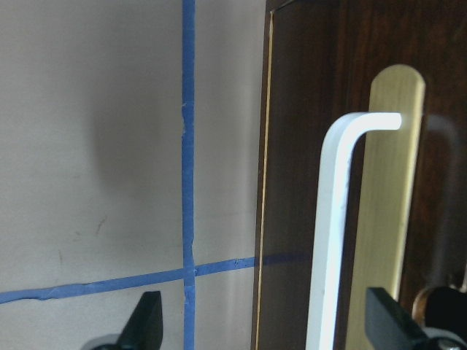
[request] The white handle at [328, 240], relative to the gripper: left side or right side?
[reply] Right.
